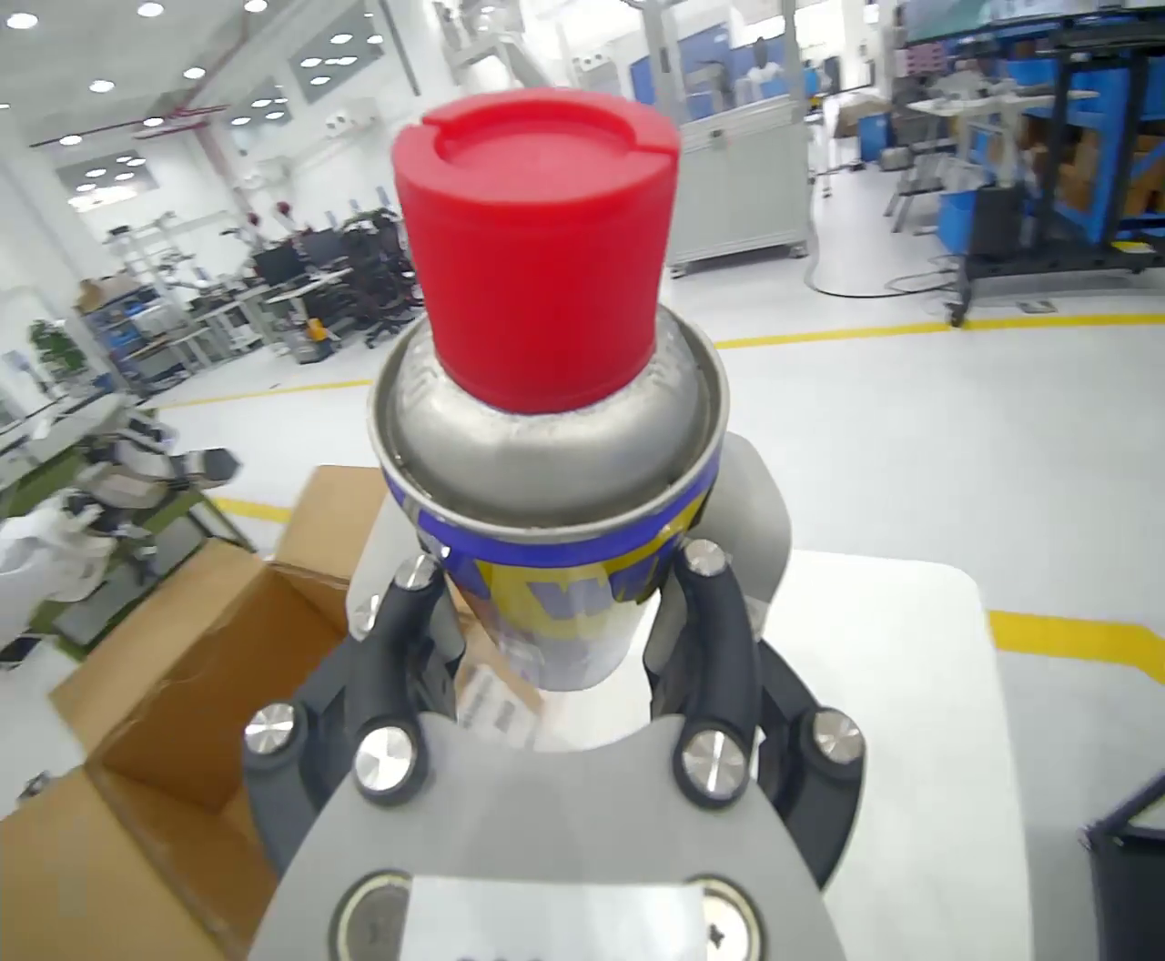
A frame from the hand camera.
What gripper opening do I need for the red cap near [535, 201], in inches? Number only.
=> 1.3
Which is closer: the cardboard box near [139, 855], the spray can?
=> spray can
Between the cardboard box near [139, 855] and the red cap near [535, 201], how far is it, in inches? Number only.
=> 18.4
